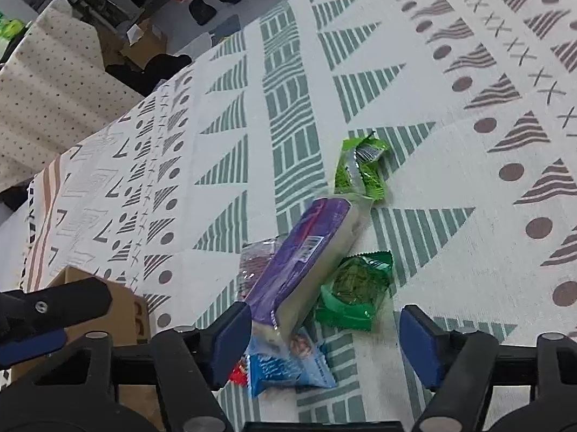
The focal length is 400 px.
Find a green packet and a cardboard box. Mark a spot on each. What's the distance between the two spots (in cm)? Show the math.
Green packet: at (352, 295), depth ~ 23.1 cm
Cardboard box: at (151, 42), depth ~ 181.1 cm
Difference in the image plane ~ 129.5 cm
Depth difference = 181.1 - 23.1 = 158.0 cm
Total distance = sqrt(difference in the image plane**2 + depth difference**2) = sqrt(129.5**2 + 158.0**2) = 204.3 cm
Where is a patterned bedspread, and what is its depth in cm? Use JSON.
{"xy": [544, 54], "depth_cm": 27.0}
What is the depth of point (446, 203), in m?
0.266
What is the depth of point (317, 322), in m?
0.276
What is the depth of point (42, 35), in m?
0.724
